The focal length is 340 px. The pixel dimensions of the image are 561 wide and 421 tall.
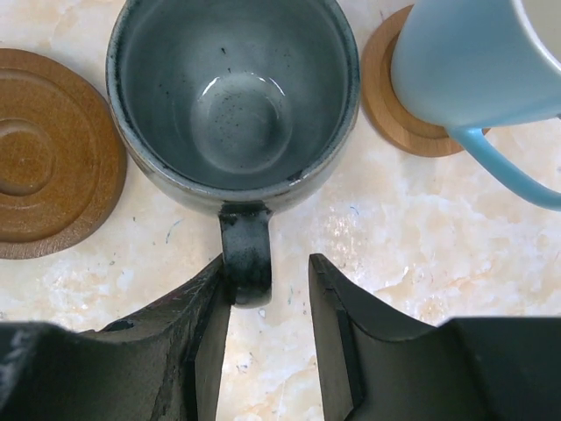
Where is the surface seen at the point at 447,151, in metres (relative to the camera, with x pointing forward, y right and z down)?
(0.204, 0.100, -0.037)

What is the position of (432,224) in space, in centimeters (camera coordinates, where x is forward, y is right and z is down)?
(21.1, 9.4, 0.7)

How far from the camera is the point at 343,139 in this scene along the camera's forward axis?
109 millimetres

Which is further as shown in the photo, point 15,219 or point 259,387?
point 259,387

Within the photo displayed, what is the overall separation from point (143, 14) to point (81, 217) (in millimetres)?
120

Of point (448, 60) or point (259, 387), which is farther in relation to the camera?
point (259, 387)

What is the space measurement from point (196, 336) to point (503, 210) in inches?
8.33

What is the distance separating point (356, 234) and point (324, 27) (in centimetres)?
12.5

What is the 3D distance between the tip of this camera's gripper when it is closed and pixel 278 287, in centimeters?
6.2

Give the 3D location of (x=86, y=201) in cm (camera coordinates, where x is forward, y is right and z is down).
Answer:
(18.3, -10.4, -0.6)

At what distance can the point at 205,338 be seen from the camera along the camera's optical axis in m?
0.087

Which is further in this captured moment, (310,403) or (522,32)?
(310,403)

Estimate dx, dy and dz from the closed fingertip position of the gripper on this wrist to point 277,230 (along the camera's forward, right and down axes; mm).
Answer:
(54, 2, -10)

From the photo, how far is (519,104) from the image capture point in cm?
12.4

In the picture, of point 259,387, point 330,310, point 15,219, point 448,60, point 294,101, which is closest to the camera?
point 330,310

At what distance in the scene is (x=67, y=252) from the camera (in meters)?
0.194

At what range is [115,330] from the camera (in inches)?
2.76

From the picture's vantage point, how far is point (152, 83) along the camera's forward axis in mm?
120

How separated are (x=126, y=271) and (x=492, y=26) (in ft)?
0.662

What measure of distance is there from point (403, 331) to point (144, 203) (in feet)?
0.546

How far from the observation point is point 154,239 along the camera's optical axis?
198 millimetres

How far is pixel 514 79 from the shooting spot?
11.3cm

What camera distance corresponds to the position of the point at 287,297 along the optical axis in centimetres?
20.6

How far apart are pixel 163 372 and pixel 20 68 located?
193mm

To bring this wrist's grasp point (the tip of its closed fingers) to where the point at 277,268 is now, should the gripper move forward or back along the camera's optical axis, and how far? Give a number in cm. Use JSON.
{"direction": "forward", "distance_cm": 5.6}

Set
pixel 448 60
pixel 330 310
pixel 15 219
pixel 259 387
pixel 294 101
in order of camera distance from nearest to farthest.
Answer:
pixel 330 310
pixel 448 60
pixel 294 101
pixel 15 219
pixel 259 387

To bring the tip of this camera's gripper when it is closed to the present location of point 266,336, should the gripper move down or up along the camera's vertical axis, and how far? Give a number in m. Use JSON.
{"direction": "down", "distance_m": 0.054}
